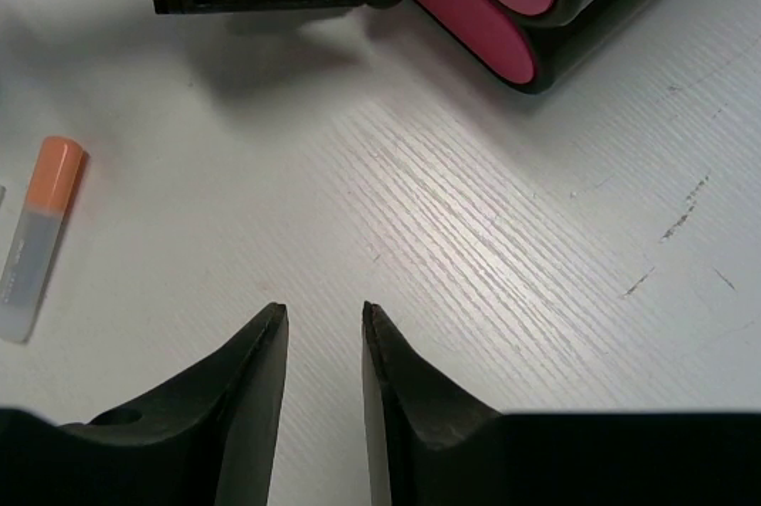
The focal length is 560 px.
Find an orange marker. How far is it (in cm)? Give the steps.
Pixel: (60, 158)
Edge pixels: (5, 339), (66, 139)
Apparent size = sqrt((66 - 5)^2 + (339 - 139)^2) = 209 px
Actual size: about 12.0 cm
Depth = focal length * actual size / apparent size = 560 * 12.0 / 209 = 32.2 cm
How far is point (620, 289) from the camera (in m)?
0.261
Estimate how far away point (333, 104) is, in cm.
30.5
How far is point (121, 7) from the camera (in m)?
0.344
